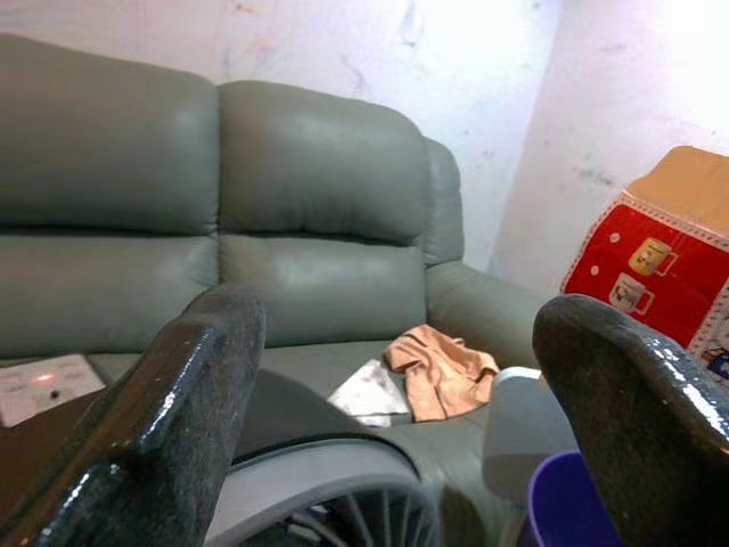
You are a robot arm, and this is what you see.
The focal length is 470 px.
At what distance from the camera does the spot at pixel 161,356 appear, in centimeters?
6.8 centimeters
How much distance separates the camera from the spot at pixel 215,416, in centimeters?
7.3 centimeters
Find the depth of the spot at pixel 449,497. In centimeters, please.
69.4 centimeters
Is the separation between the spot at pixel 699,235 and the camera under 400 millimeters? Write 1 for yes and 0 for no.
1
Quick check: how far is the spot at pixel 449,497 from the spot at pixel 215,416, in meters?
0.710 meters
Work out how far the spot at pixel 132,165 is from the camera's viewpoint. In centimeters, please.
87.6 centimeters
